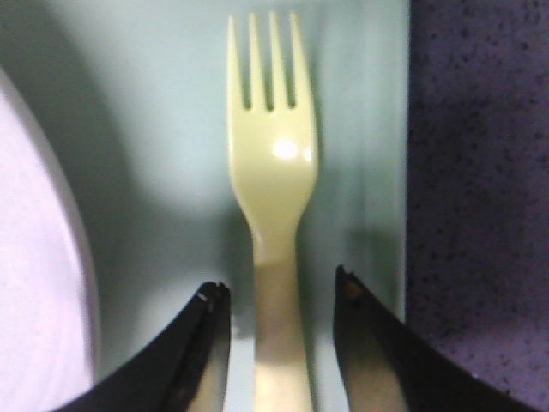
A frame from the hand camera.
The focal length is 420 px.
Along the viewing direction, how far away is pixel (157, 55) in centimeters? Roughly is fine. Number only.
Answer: 12
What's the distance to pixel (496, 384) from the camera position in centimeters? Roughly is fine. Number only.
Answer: 14
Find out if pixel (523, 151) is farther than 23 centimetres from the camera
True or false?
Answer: False
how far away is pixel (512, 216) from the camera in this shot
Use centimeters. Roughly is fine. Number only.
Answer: 12
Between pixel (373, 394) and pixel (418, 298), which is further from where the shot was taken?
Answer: pixel (418, 298)
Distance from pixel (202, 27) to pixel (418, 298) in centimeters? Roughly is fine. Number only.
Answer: 10
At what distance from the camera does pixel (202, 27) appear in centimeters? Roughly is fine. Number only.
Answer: 12
